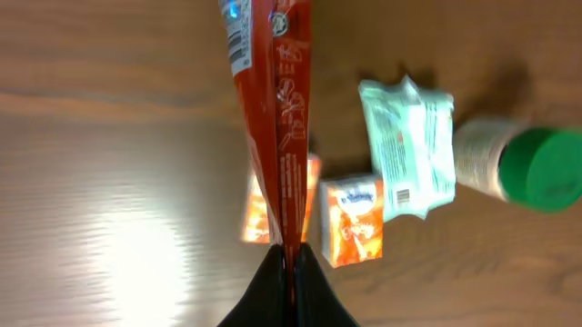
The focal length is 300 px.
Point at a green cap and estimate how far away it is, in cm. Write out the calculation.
Position in the image: (540, 164)
Endpoints: (540, 128), (540, 210)
Apparent span = 210 - 128 = 82 px
True span ≈ 6.2 cm
Distance from the camera = focal length * true span / apparent span = 300 * 6.2 / 82 = 22.7 cm
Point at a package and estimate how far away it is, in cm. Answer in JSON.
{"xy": [406, 110], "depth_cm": 23.9}
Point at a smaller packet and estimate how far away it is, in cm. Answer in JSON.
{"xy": [255, 225], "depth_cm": 23.9}
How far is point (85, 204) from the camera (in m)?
0.226
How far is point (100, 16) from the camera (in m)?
0.202
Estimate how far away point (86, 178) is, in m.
0.223
